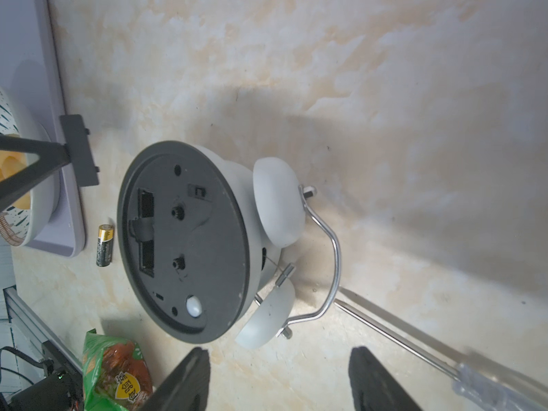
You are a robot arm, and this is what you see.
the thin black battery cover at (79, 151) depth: 19.5 cm
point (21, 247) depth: 45.4 cm
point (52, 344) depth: 42.0 cm
